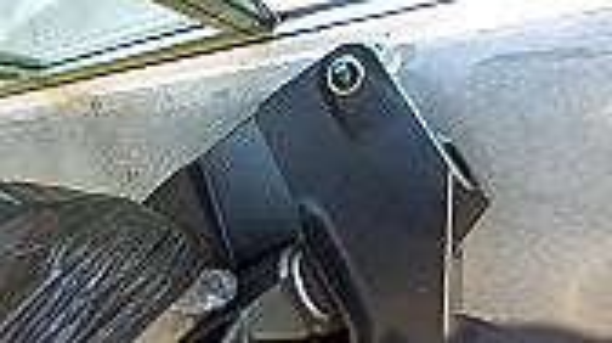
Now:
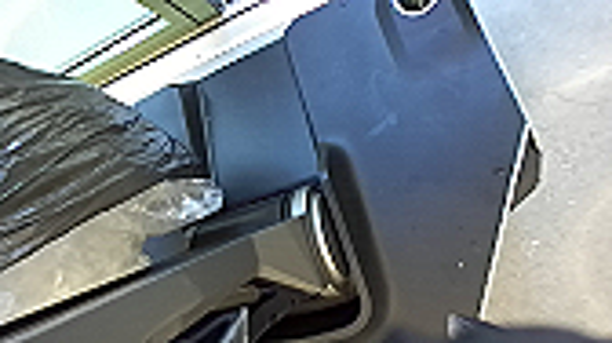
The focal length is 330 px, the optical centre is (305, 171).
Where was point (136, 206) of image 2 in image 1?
[175, 302]
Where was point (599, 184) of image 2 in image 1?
[583, 232]
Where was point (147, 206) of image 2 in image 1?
[183, 299]
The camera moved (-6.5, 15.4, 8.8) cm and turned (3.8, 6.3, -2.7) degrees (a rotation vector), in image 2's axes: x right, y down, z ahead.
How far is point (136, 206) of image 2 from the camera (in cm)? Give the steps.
Same point in image 1: (175, 302)
Lens distortion: small
Corrected for the turn = (175, 302) rotated by (-3.8, -6.3, 2.7) degrees = (119, 328)
Shift in y = 328 − 206 = 122 px
Pixels from centre = 328 − 171 = 157 px
Depth = (focal length × move down − pixels from centre × move ahead) / shift = (330 × 15.4 − 157 × 8.8) / 122 = (5082 − 1381.6) / 122 = 3700.4 / 122 = 30.3 cm
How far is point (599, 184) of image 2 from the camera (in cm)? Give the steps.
Same point in image 1: (583, 232)
Lens distortion: small
Corrected for the turn = (583, 232) rotated by (-3.8, -6.3, 2.7) degrees = (526, 261)
Shift in y = 261 − 184 = 77 px
Pixels from centre = 261 − 171 = 90 px
Depth = (focal length × move down − pixels from centre × move ahead) / shift = (330 × 15.4 − 90 × 8.8) / 77 = (5082 − 792) / 77 = 4290 / 77 = 55.7 cm
